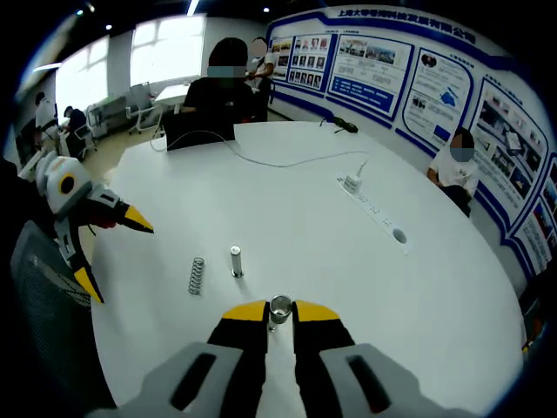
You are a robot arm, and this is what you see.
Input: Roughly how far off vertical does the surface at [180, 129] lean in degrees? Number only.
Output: 11
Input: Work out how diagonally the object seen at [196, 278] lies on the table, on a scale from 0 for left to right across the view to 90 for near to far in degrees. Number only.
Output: 86
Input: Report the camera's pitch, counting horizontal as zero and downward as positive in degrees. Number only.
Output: 43
